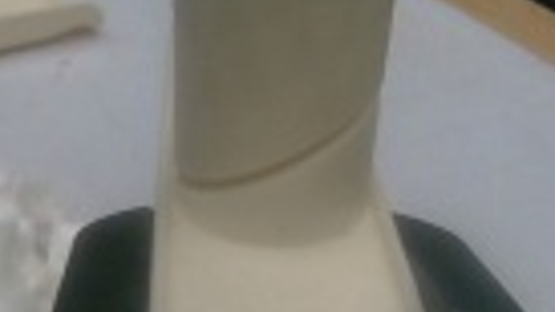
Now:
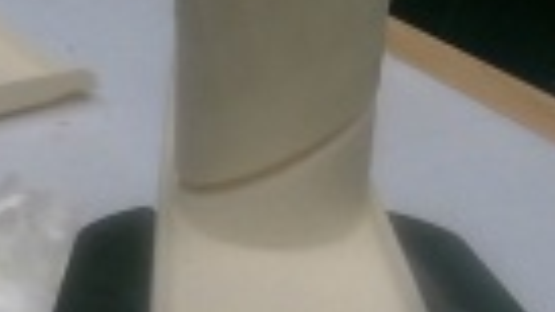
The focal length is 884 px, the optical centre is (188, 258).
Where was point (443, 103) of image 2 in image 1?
[484, 47]
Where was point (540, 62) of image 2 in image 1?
out of view
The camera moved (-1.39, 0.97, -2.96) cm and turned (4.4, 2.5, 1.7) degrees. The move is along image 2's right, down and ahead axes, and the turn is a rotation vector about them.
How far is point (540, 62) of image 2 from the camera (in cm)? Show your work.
Match in image 1: out of view, so can't triangulate
Estimated depth: about 169.1 cm
